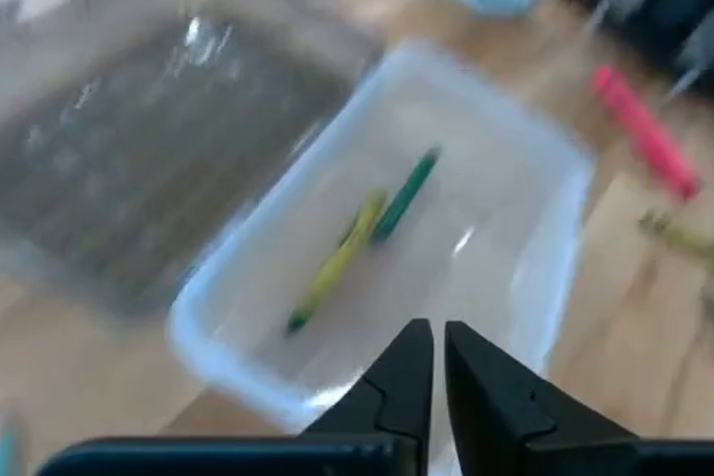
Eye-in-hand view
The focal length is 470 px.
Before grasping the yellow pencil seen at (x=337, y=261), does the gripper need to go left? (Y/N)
Y.
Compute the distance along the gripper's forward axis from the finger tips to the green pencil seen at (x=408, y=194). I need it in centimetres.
About 15.4 cm.
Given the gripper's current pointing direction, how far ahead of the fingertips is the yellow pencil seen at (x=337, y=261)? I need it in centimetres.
About 11.0 cm.
